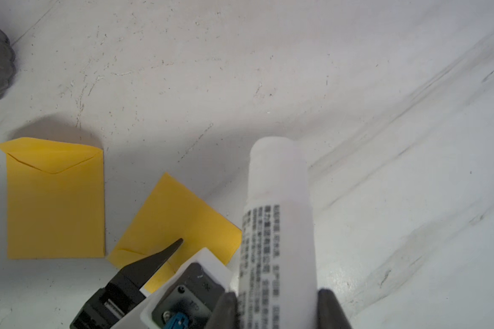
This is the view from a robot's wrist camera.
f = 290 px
Input: How wide do my fingers need to spread to hold the yellow envelope at column 55, row 179? I need it in centimetres.
Output: 10.9 centimeters
Input: How far is the yellow envelope at column 55, row 179 from where the picture was taken? I need it in centimetres.
Output: 31.5 centimeters
